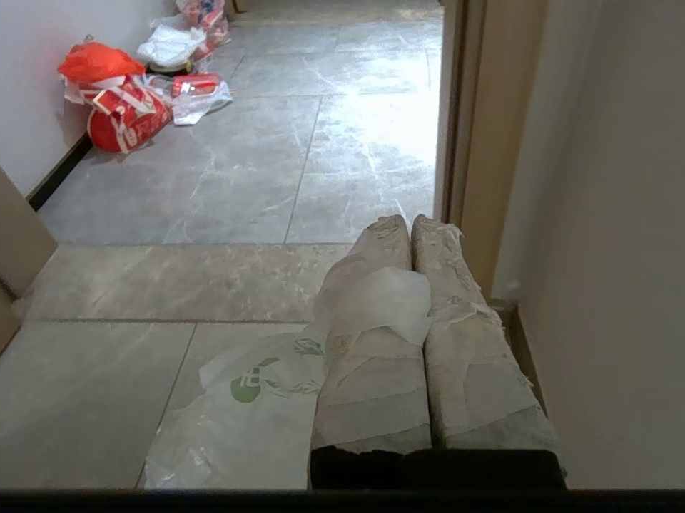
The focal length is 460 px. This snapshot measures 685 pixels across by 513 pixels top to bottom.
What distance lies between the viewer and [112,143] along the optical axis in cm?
156.0

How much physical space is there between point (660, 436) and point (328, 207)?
971mm

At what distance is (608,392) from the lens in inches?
20.89

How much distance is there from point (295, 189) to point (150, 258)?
0.431 metres

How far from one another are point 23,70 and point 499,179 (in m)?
1.384

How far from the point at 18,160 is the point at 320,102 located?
959mm

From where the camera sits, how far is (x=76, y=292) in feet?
3.730

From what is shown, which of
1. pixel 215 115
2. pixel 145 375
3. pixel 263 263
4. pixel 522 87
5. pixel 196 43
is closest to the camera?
pixel 522 87

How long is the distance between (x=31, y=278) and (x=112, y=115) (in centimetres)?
57.8

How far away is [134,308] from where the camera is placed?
3.549ft

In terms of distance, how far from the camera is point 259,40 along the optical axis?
2.215m

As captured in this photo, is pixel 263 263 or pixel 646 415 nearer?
pixel 646 415

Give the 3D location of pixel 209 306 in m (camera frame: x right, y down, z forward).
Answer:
(-0.302, 0.114, 1.067)

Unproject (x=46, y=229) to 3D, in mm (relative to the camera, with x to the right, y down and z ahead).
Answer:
(-761, -69, 1226)

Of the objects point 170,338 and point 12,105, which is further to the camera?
point 12,105

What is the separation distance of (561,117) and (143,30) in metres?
1.913

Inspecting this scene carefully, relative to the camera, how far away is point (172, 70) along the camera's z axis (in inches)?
73.01

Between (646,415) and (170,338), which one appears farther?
(170,338)

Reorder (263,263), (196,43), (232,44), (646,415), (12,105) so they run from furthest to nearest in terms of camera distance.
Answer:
(232,44), (196,43), (12,105), (263,263), (646,415)

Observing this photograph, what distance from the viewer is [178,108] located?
5.581 feet

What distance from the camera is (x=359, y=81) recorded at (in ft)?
5.974

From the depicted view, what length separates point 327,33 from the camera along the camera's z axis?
221.2 cm

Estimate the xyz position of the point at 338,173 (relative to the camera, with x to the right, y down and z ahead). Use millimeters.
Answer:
(-10, -249, 1391)
